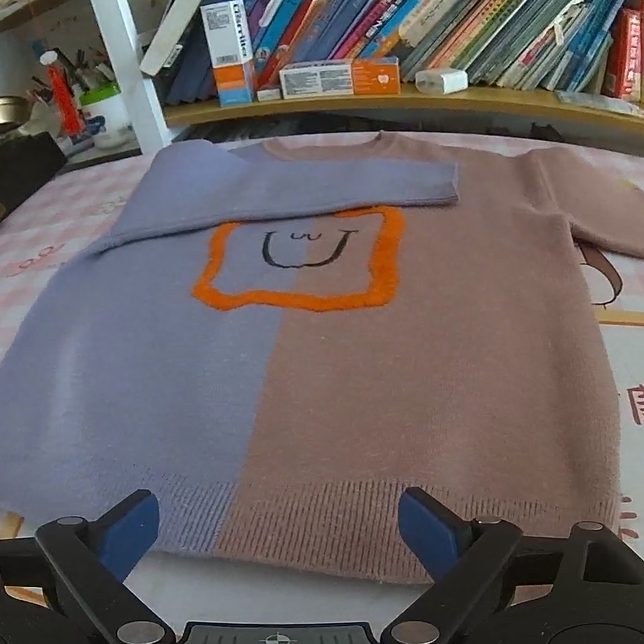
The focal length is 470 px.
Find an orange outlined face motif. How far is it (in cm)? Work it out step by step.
Position in the image: (353, 263)
Opposite edges: (200, 276), (398, 254)
Span in pixels = sqrt((398 - 200)^2 + (276 - 254)^2) = 199 px
Physical span: about 13.3 cm
Depth = focal length * physical span / span in pixels = 470 * 13.3 / 199 = 31.4 cm
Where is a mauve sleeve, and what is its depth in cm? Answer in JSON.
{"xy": [607, 212], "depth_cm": 29.0}
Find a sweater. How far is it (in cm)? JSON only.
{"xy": [286, 371], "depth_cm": 23.7}
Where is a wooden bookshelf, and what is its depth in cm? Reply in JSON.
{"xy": [185, 113], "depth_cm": 53.8}
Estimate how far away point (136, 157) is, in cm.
56.3
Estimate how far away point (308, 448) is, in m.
0.204
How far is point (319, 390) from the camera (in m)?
0.226
